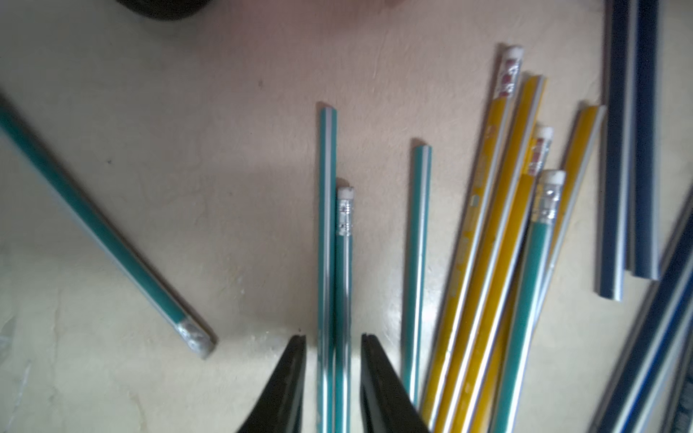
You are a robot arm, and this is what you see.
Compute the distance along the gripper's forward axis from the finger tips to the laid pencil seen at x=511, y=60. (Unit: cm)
4.8 cm
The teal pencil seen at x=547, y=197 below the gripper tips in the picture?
no
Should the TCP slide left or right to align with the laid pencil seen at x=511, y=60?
right
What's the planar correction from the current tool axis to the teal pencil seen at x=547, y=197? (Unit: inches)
right by 3.3 in / up by 1.9 in
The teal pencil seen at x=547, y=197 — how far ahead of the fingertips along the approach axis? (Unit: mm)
26 mm
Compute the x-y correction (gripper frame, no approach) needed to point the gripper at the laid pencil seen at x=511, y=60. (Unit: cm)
right by 6.9 cm / up by 9.4 cm
